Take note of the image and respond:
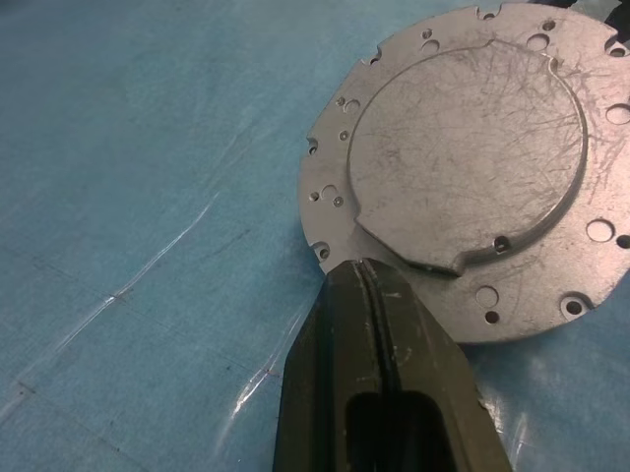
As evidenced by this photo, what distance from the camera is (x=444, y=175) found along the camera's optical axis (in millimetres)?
101

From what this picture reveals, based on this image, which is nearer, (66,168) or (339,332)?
(339,332)

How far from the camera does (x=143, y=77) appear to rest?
213 millimetres

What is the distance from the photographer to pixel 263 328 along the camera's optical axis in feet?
0.417

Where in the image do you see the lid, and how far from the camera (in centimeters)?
(463, 166), 10.0 centimeters

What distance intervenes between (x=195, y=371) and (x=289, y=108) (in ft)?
0.411

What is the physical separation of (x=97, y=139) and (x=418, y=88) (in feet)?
0.515

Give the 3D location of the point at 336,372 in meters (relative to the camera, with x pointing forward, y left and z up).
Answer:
(0.061, -0.003, -0.021)

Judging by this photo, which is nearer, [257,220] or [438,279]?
[438,279]

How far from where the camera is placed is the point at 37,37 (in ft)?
0.817

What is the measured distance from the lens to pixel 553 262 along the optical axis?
0.088 m

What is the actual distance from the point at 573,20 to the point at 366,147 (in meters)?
0.062

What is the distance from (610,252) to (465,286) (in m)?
0.031

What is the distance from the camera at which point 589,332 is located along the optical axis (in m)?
0.117

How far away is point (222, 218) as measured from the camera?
153 mm

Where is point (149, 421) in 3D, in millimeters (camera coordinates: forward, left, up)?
(115, 50, -54)

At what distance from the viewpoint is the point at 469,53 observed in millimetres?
107

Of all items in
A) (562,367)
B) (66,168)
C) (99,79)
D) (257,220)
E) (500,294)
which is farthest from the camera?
(99,79)
